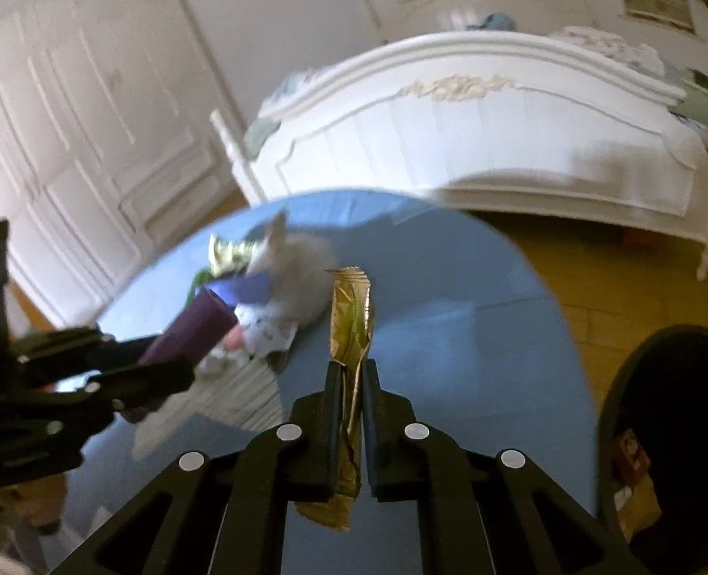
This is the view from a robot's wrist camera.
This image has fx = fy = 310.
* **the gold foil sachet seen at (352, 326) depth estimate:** 13.1 centimetres
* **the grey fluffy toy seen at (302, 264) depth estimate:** 20.6 centimetres
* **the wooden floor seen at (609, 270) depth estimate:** 75.4 centimetres
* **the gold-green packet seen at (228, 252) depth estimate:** 28.8 centimetres
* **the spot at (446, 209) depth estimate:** 26.3 centimetres
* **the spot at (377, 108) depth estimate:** 81.5 centimetres
